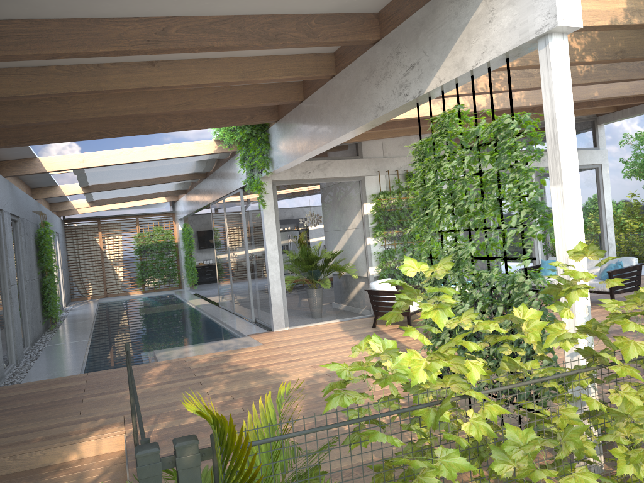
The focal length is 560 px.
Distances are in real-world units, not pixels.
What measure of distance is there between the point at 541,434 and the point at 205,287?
786 inches

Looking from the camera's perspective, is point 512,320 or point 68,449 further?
point 68,449

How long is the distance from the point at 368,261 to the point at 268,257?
1.95 metres

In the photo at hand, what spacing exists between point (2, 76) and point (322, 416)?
4288 mm

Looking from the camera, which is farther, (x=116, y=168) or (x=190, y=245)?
(x=190, y=245)

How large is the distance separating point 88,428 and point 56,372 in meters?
3.22

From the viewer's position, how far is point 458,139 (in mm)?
11320

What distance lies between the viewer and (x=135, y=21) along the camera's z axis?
4518 millimetres

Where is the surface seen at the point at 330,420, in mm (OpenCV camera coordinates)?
(74, 1557, 4854)

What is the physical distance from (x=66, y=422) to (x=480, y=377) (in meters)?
4.55

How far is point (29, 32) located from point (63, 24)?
0.25m

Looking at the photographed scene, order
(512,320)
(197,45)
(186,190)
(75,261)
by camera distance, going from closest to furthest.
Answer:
(512,320), (197,45), (186,190), (75,261)

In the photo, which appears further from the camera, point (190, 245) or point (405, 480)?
point (190, 245)

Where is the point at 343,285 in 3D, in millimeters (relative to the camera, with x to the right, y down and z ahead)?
(402, 822, 10343)

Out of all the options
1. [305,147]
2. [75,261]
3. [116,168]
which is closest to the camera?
[305,147]

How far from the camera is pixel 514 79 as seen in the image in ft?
24.1

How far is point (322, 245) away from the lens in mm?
10219

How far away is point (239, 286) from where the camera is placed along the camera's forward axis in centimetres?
1222

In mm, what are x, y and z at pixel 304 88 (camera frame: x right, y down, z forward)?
(-228, -2009, 7348)

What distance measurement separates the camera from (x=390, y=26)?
5108 mm

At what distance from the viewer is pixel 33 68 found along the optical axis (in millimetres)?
5260

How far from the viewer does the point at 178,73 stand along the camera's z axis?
5736 mm

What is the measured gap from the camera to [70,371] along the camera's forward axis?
798 cm
